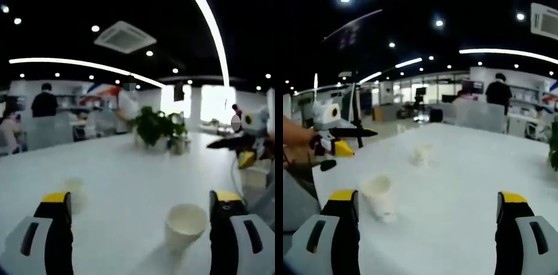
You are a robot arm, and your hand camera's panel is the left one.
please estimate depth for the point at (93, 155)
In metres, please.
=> 0.713 m
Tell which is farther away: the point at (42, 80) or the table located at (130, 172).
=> the point at (42, 80)
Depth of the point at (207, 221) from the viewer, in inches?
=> 5.7 in
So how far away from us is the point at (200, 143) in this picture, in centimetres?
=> 109.9 cm
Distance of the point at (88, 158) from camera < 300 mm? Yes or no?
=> no
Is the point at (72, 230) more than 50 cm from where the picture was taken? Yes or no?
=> no
